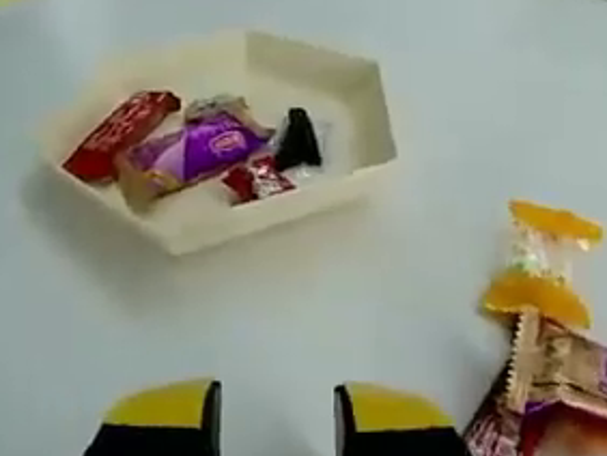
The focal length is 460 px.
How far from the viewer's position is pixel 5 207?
0.724ft

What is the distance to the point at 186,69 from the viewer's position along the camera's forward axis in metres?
0.315

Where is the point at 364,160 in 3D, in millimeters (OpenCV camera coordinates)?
(33, -36, 243)

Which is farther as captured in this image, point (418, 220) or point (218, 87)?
point (218, 87)

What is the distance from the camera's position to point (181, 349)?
168mm

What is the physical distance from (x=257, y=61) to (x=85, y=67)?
167mm

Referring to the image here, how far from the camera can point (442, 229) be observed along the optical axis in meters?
0.221

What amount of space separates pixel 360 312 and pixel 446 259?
0.053m

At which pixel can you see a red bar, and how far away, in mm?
[119, 134], 239 mm

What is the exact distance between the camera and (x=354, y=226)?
220 millimetres

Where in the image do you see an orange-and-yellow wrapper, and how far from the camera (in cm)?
(539,263), 18.1 cm

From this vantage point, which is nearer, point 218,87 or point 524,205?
point 524,205

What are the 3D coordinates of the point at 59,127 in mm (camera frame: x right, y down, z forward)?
(-142, -56, 233)

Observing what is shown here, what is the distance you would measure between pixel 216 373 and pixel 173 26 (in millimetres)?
392

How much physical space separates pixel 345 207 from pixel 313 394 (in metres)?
0.103

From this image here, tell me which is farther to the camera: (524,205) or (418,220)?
(418,220)

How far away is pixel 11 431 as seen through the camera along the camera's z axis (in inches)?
5.23

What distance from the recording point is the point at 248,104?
29.1 cm

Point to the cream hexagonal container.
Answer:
(224, 138)

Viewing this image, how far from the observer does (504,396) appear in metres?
0.133
